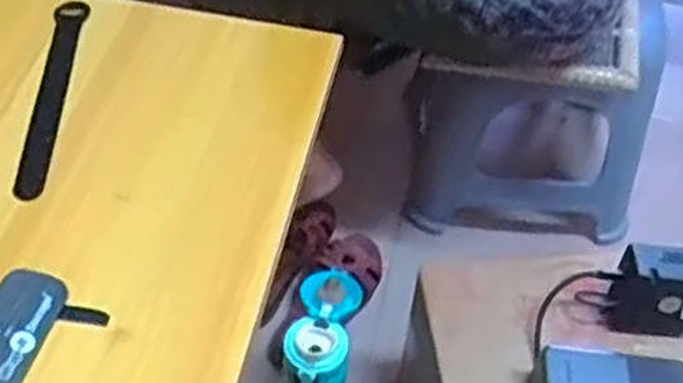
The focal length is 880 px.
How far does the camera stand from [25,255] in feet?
1.734

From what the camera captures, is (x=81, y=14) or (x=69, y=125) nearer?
(x=69, y=125)

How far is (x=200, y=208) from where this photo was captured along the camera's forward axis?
0.568 m

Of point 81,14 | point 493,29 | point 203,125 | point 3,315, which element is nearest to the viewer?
point 3,315

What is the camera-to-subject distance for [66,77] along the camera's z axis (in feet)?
2.104

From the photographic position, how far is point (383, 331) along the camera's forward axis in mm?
1072

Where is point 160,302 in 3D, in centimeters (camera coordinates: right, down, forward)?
(-10.7, 6.6, 51.5)

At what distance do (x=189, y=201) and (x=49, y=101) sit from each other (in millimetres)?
137

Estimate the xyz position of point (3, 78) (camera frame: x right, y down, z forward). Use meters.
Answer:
(-0.242, -0.080, 0.632)

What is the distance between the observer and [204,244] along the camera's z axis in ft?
1.796

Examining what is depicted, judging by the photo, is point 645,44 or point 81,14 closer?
point 81,14

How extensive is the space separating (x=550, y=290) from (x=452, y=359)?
0.127 m

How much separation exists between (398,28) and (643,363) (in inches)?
16.07

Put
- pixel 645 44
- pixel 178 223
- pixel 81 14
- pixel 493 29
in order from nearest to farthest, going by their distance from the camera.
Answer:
1. pixel 178 223
2. pixel 81 14
3. pixel 493 29
4. pixel 645 44

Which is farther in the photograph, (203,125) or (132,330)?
(203,125)

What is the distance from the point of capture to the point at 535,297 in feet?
2.814

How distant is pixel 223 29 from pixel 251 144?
0.116 meters

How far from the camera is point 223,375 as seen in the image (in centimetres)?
48.3

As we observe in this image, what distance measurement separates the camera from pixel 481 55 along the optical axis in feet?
2.998

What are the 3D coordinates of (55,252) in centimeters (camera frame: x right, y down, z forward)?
(-17.4, 3.7, 53.1)

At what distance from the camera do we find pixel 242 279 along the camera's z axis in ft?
1.754

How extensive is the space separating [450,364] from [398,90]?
2.581 feet

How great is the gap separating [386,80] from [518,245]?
1.439ft
